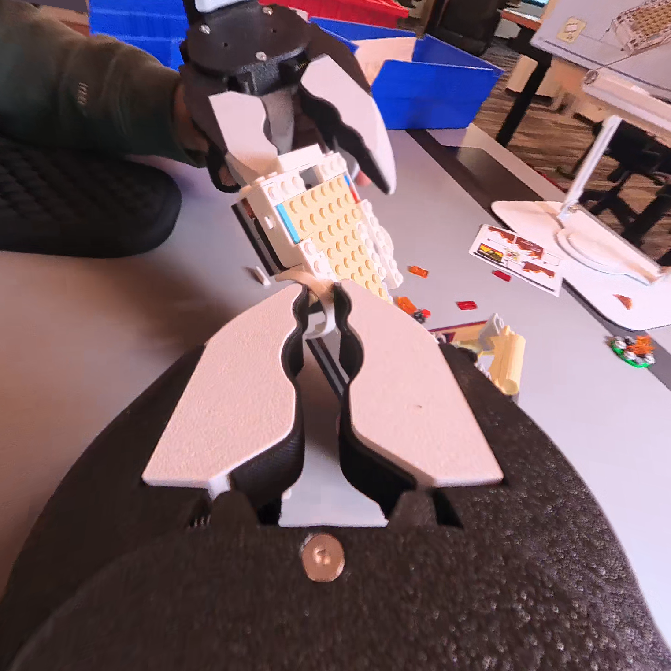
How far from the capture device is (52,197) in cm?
26.4

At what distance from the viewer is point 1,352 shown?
20.3cm

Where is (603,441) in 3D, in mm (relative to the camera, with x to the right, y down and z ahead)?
(190, 74, 266)

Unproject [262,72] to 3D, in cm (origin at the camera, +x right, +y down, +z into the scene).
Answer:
(-4.2, -15.2, 19.2)

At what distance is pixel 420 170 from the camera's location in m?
0.498

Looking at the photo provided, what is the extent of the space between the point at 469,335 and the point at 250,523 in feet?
0.422

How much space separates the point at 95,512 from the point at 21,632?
1.5cm

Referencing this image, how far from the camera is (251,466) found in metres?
0.067

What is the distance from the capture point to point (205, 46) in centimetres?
18.7

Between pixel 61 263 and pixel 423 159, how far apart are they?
484mm

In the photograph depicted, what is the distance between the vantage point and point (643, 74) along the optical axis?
31.7 cm

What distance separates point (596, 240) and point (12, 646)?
0.574 meters

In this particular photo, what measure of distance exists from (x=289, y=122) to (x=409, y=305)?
0.168 m

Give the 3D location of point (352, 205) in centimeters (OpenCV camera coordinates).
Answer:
(0.8, -6.3, 16.7)

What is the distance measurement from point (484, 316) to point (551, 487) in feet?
0.918

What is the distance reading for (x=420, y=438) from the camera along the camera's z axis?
7.3cm

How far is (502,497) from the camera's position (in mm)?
64

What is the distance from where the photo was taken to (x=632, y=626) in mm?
51
